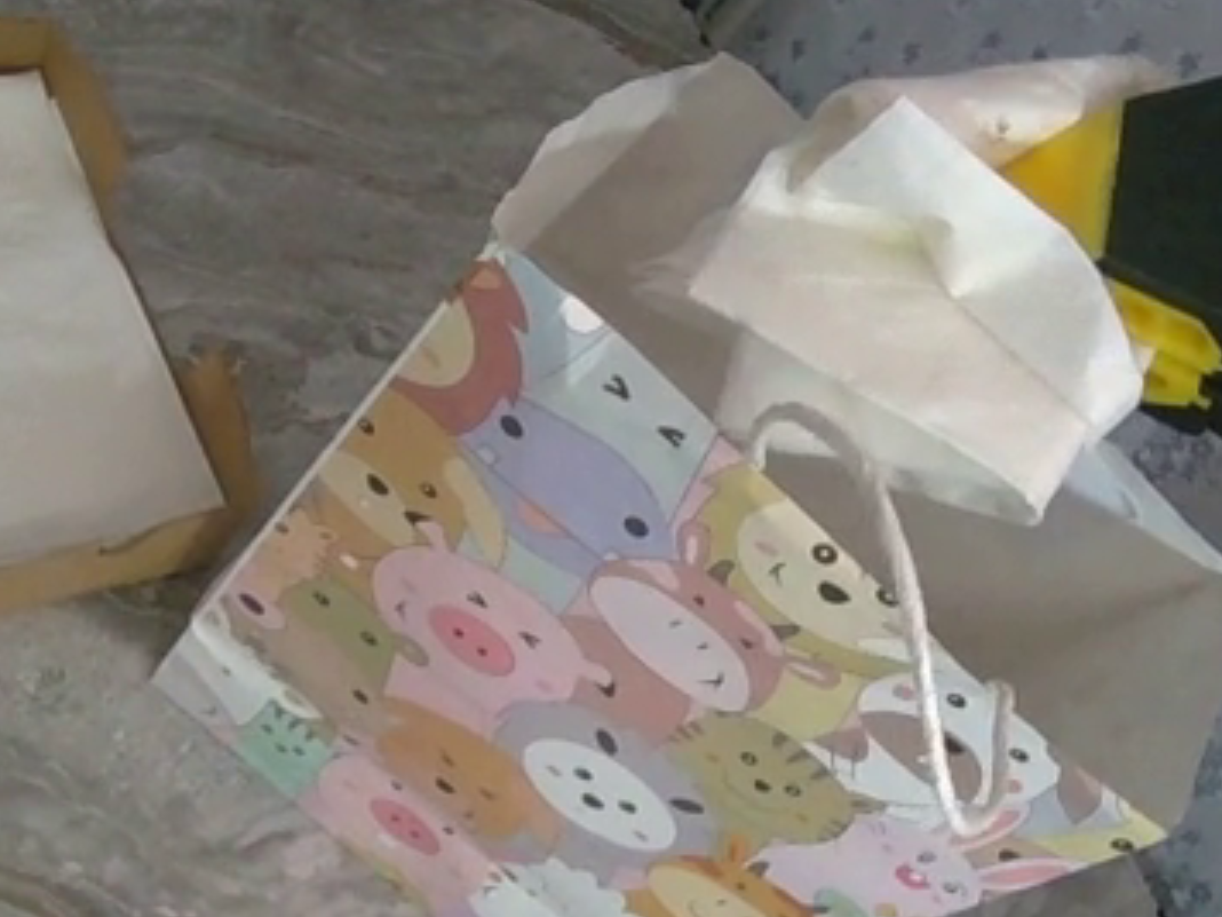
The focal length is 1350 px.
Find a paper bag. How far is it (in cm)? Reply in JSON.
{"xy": [561, 657], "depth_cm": 35.7}
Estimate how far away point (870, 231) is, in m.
0.26
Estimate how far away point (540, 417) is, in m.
0.30
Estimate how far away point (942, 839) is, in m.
0.34
